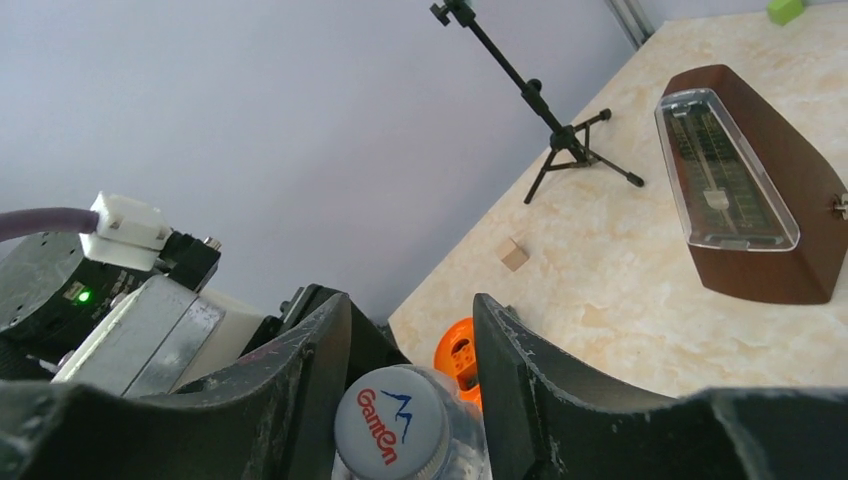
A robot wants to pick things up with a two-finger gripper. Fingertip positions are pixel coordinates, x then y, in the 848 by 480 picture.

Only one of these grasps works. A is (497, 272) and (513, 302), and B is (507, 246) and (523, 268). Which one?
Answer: B

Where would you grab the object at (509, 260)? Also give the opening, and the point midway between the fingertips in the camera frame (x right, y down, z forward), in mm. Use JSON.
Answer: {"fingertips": [[501, 269], [528, 245]], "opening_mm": 52, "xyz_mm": [130, 21, 623]}

